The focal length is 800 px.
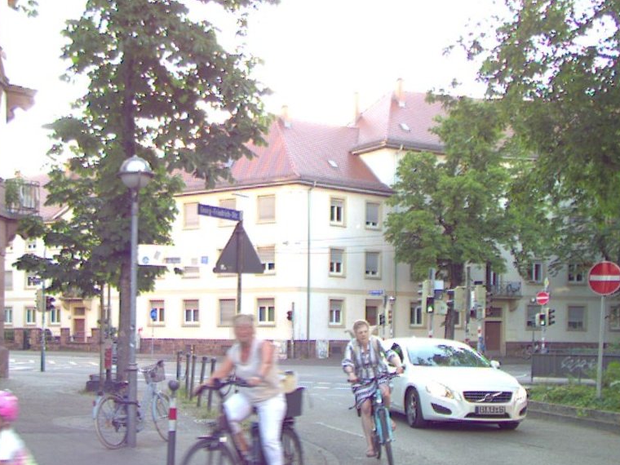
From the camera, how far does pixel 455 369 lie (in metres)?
13.6

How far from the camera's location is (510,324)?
57873 mm

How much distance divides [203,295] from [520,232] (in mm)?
18755

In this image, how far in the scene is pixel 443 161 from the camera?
169 ft

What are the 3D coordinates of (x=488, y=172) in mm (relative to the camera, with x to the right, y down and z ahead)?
(9492, -3028, 46887)

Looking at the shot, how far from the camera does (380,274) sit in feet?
175

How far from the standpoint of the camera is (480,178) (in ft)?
161

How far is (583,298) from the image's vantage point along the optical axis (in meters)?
59.5

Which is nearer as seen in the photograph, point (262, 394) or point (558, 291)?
point (262, 394)

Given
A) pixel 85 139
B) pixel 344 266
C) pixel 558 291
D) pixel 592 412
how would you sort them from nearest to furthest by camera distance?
1. pixel 85 139
2. pixel 592 412
3. pixel 344 266
4. pixel 558 291

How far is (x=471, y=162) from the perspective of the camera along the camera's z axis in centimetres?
5247

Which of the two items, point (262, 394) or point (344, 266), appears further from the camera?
point (344, 266)

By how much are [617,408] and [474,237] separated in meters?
34.1

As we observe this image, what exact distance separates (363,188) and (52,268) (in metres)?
36.8

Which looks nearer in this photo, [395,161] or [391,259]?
[395,161]

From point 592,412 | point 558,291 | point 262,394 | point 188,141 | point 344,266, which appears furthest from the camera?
point 558,291

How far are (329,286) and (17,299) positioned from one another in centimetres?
2954

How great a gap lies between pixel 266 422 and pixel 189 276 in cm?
4479

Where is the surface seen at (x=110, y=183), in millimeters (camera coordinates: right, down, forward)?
(-3022, -730, 12015)

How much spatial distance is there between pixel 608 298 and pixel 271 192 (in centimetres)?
2613

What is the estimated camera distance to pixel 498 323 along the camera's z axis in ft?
189

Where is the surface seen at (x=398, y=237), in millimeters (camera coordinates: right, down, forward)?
(4884, 360, 47781)

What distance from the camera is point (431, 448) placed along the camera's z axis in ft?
34.4
